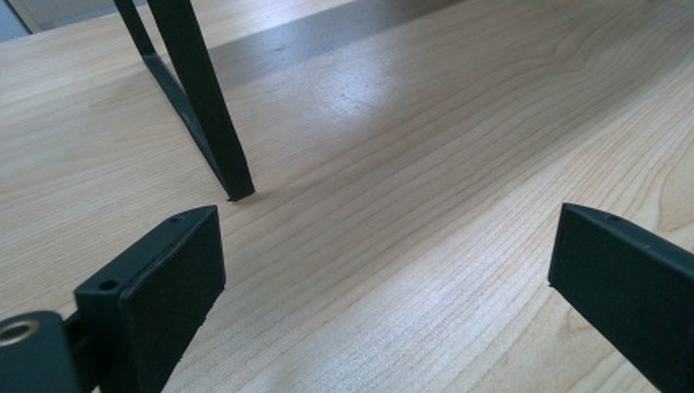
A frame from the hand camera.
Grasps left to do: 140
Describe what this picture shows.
Two dark gripper fingers are held open over a light, wood-grained surface, with part of a thin black frame standing on it at the upper left.
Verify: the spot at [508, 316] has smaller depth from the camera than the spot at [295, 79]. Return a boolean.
true
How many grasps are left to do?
There are 140 grasps left to do.
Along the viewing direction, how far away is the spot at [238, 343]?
0.102 m
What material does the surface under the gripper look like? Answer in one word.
Wood
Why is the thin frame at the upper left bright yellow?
It isn't yellow; it's black.
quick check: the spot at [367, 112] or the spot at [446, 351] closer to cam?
the spot at [446, 351]
